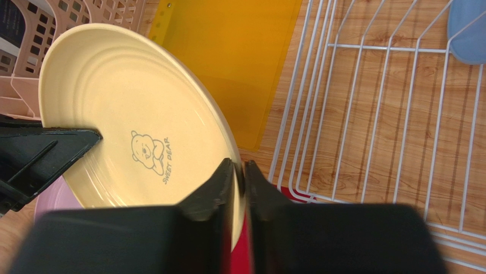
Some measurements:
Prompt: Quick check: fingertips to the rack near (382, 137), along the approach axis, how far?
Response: Approx. 104 millimetres

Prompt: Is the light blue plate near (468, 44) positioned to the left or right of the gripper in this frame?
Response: Right

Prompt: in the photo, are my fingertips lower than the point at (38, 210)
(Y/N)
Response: N

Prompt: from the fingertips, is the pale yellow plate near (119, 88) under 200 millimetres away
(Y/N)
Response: Y

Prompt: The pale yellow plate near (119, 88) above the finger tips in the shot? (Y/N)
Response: Y

